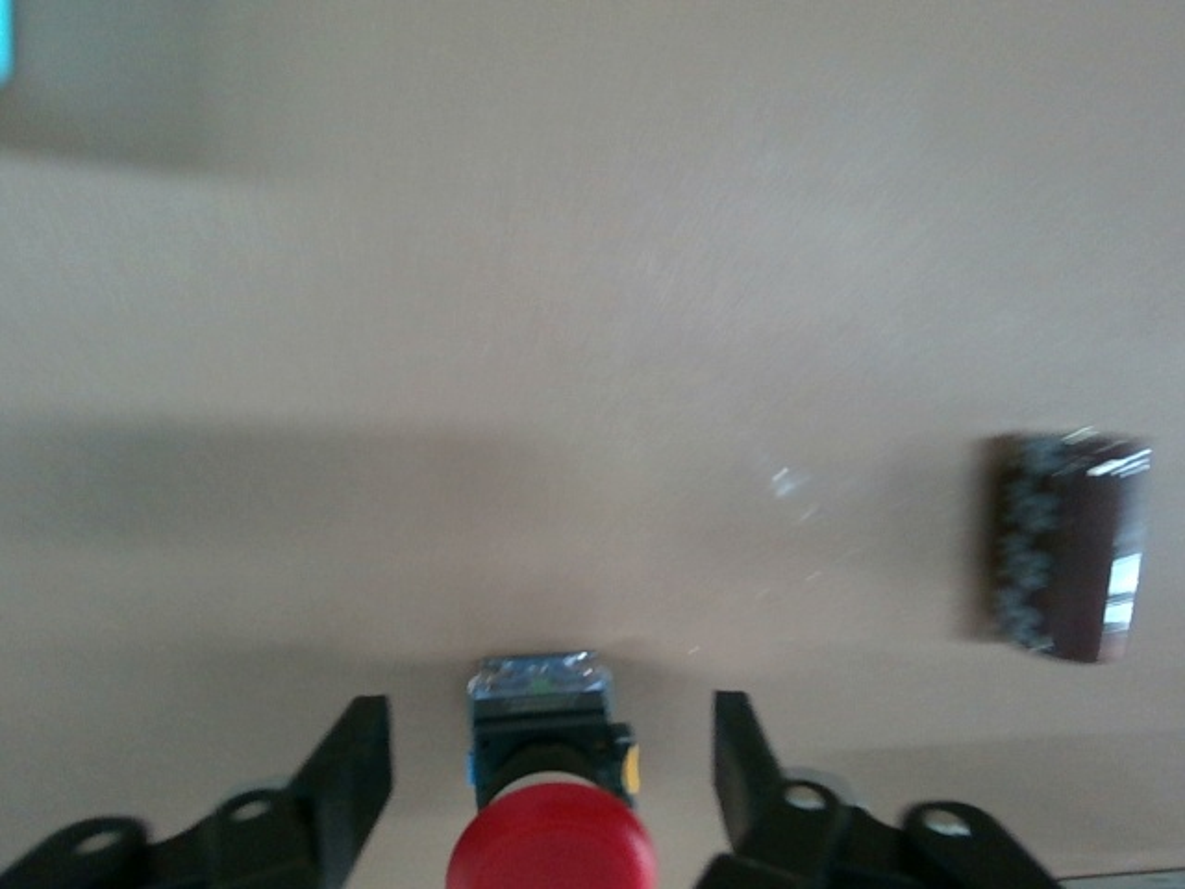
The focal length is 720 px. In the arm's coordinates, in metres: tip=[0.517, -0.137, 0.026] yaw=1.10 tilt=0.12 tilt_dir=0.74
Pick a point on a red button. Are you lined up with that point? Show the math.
Red button: at (552, 841)
Spot straight below the gripper: (553, 723)
Offset right in the image ≈ -0.002 m
Offset up in the image ≈ 0.000 m
Image right, in the arm's axes = (cos(yaw), sin(yaw)) = (cos(1.10), sin(1.10)) = (0.454, 0.891)
Image up, in the arm's axes = (-sin(yaw), cos(yaw)) = (-0.891, 0.454)
Move = offset right · image right + offset up · image up = -0.002 · (0.454, 0.891) + 0.000 · (-0.891, 0.454) = (-0.001, -0.002) m
Goal = tip + move = (0.517, -0.137) + (-0.001, -0.002) = (0.516, -0.139) m
Length of the move = √((-0.001)² + (-0.002)²) = 0.002 m
Lined up (within 0.02 m)? 0.002 < 0.02, so yes
